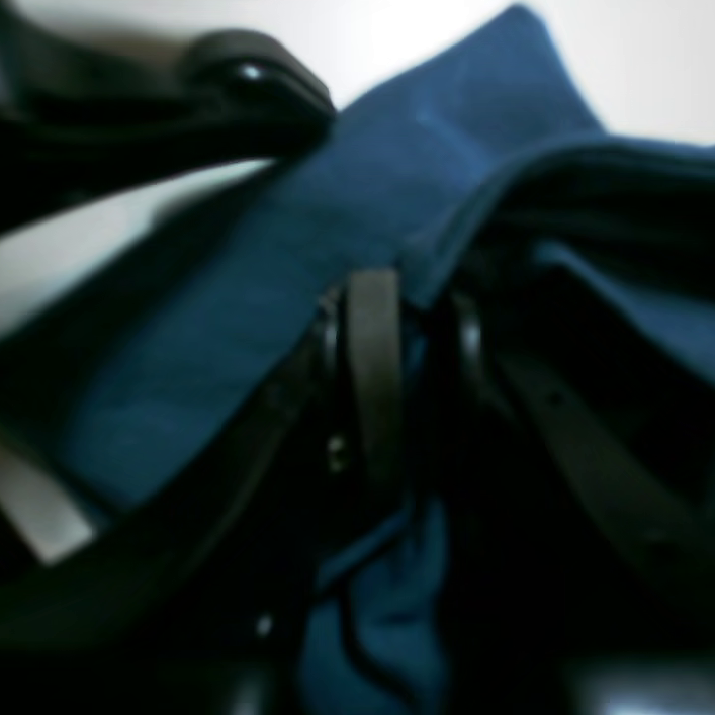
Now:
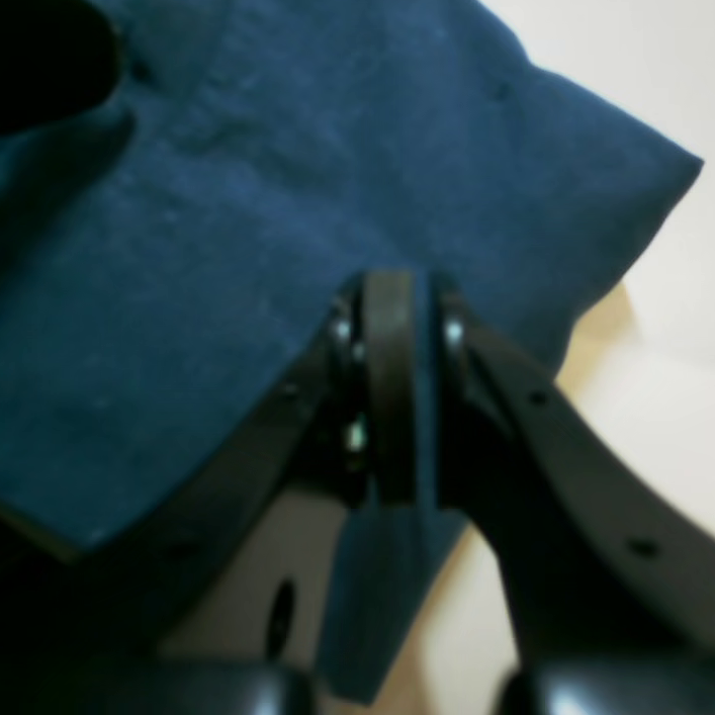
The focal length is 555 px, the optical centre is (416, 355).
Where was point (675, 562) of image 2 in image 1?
on the gripper
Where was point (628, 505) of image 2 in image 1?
on the gripper
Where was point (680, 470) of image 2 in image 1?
out of view
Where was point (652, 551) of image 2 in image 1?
on the gripper
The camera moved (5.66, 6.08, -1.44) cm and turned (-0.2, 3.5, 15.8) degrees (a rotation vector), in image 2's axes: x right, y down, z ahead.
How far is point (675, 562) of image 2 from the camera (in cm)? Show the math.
In image 1: it moves with the camera, so can't triangulate
Depth ≈ 5.4 cm
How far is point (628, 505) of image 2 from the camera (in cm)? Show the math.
In image 1: it moves with the camera, so can't triangulate
Depth ≈ 6.2 cm
